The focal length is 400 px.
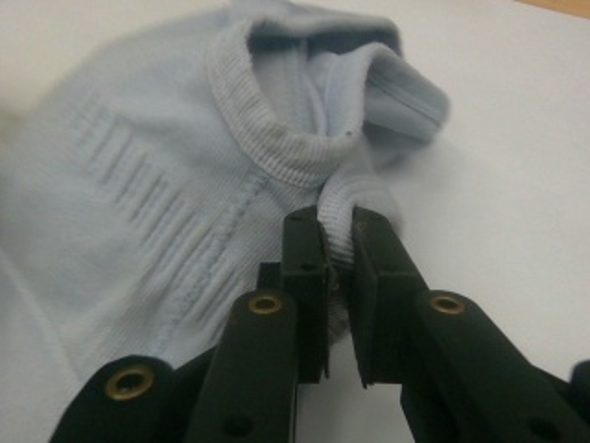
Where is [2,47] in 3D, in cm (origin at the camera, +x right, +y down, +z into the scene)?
(-20.1, -12.0, 27.2)

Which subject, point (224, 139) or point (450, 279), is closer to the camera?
point (224, 139)

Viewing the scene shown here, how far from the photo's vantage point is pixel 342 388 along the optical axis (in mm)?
162

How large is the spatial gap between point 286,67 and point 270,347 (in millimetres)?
118

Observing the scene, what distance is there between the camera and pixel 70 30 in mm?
286

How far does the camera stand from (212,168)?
0.111 metres

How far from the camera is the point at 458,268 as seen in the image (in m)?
0.194

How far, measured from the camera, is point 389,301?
0.253 feet

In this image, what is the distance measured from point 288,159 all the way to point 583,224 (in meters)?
0.187

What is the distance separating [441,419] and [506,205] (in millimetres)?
184

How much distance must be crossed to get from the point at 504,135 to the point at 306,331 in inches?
8.81

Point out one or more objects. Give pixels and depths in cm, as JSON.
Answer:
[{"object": "ribbed hem", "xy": [336, 198], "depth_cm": 11.7}]

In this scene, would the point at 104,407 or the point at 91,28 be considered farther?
the point at 91,28

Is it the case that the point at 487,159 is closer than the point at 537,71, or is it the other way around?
the point at 487,159

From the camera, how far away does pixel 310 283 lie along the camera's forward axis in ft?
0.254

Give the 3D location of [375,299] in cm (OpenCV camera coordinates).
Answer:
(1.5, 1.5, 7.8)

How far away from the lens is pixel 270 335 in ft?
0.208

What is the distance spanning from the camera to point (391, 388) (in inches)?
6.41
